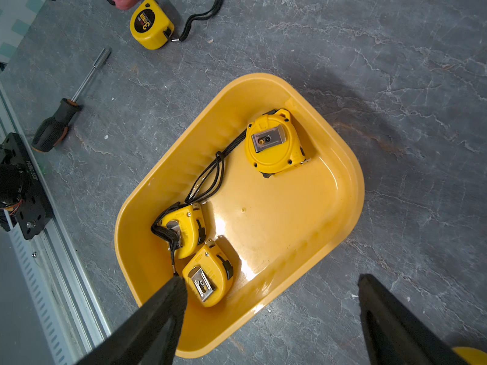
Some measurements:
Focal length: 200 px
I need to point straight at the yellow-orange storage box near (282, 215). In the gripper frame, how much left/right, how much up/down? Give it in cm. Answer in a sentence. To line the gripper up with the yellow-orange storage box near (282, 215) in its own frame, it should move 1.2 cm right and 5.3 cm down.
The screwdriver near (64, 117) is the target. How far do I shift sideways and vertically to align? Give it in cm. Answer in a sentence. The sideways and vertical offset from the gripper's axis to the screwdriver near (64, 117) is 34.3 cm left and 1.9 cm up.
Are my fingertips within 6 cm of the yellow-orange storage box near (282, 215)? no
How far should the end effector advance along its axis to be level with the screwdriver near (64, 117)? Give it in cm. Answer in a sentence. For the fingertips to be even with the screwdriver near (64, 117), the arm must advance 27.7 cm.
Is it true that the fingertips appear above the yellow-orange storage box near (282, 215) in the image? No.
